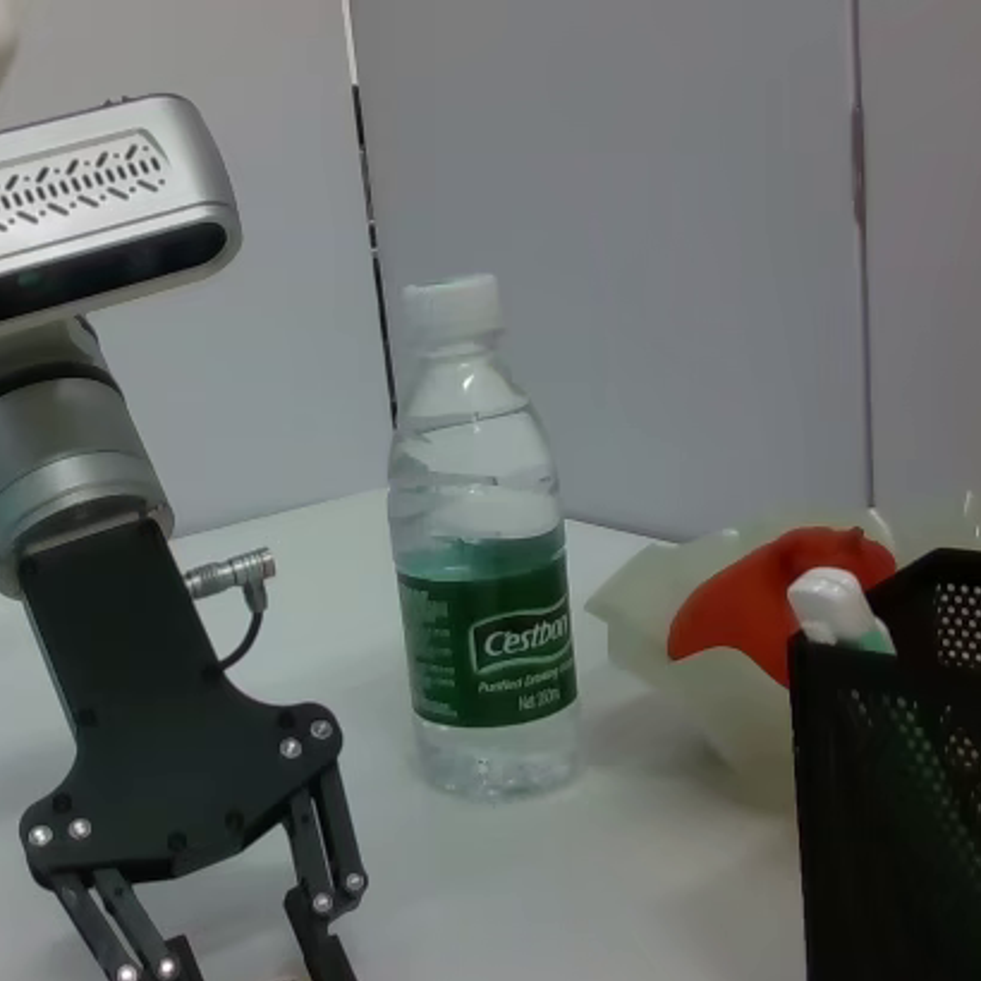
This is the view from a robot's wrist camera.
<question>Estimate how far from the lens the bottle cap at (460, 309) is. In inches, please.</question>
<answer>18.6</answer>
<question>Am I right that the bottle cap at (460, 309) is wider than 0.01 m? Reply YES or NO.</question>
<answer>YES</answer>
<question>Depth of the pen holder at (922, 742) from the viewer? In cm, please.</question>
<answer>29.4</answer>
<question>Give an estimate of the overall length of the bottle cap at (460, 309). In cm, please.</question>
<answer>3.0</answer>
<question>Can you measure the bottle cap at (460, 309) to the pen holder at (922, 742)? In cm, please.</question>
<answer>22.6</answer>
